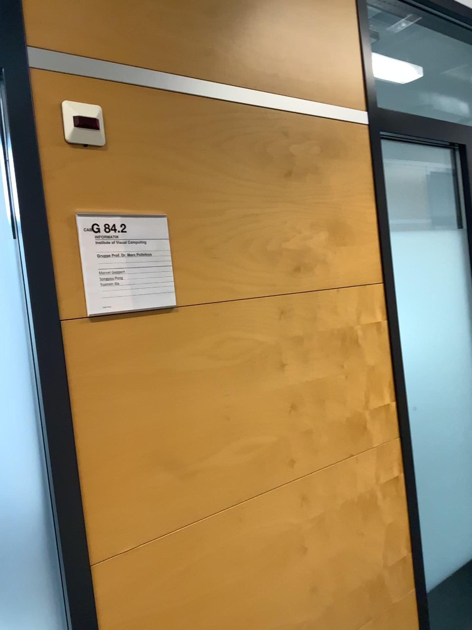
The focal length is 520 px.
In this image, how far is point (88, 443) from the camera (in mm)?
1070

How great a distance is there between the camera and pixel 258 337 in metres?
1.36

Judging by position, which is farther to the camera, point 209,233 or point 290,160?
point 290,160

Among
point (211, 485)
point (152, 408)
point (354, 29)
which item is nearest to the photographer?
point (152, 408)

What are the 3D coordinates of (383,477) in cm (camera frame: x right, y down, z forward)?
(47, 54, 165)

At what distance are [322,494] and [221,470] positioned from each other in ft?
1.21

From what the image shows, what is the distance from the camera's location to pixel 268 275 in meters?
1.39

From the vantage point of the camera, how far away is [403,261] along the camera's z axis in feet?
6.11

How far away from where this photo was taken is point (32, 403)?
1021mm

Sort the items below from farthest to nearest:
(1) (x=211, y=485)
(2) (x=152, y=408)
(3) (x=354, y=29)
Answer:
(3) (x=354, y=29), (1) (x=211, y=485), (2) (x=152, y=408)

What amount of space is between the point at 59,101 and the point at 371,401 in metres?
1.21

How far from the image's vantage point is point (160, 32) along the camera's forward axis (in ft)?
4.02

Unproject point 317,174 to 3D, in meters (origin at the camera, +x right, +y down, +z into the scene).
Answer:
(0.24, -0.39, 1.53)

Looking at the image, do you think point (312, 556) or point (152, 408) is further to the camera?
point (312, 556)

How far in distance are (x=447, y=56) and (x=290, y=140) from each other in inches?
134

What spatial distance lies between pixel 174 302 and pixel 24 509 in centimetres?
52

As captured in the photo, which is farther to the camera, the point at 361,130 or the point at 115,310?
the point at 361,130

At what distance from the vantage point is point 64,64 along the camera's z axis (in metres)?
1.06

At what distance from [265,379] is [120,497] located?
470mm

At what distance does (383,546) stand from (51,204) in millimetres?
1399

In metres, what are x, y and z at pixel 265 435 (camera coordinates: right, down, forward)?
(0.08, 0.33, 1.36)

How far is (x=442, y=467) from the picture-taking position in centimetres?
188

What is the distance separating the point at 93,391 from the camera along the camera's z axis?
1081mm
